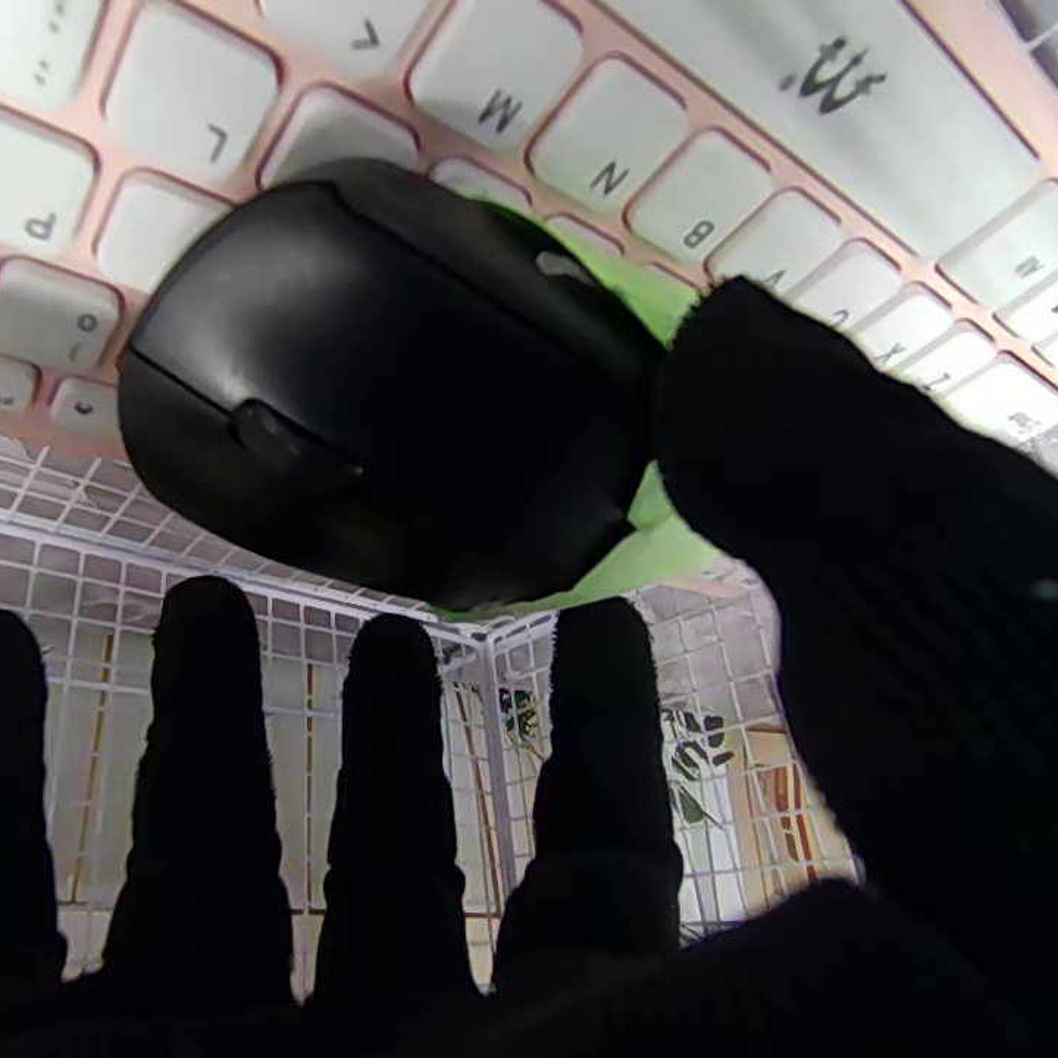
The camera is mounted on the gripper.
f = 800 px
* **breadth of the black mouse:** 6.6 cm
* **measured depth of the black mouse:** 9.6 cm
